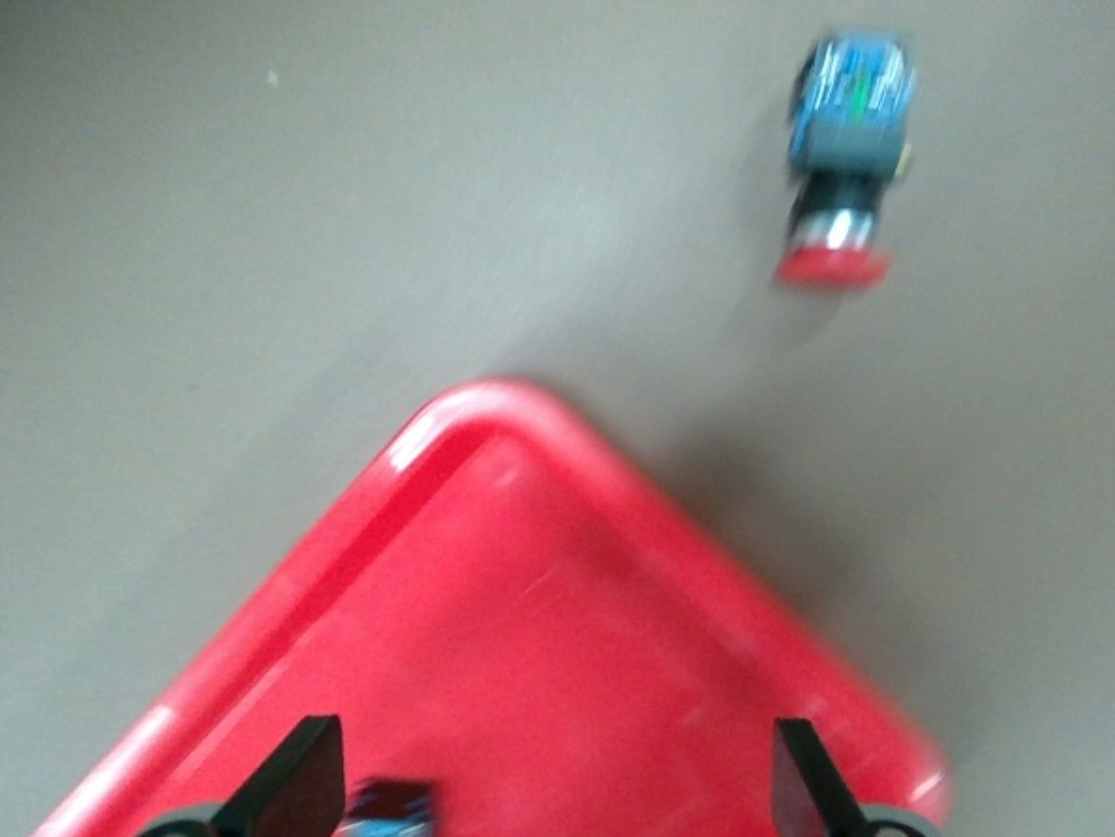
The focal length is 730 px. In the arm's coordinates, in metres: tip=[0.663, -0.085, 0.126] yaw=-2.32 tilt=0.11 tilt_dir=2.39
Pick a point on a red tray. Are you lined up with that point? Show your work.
Red tray: at (522, 633)
Spot straight below the gripper: (580, 548)
Gap right in the picture ≈ -0.025 m
Gap up in the picture ≈ -0.036 m
Picture right, in the arm's axes = (cos(yaw), sin(yaw)) = (cos(-2.32), sin(-2.32)) = (-0.681, -0.732)
Picture up, in the arm's axes = (-sin(yaw), cos(yaw)) = (0.732, -0.681)
Move = gap right × picture right + gap up × picture up = -0.025 × (-0.681, -0.732) + (-0.036) × (0.732, -0.681) = (-0.009, 0.043) m
Target = tip + move = (0.663, -0.085) + (-0.009, 0.043) = (0.654, -0.042) m
Distance to move = √((-0.009)² + 0.043²) = 0.044 m
Lined up (within 0.02 m)? 0.044 ≥ 0.02, so no
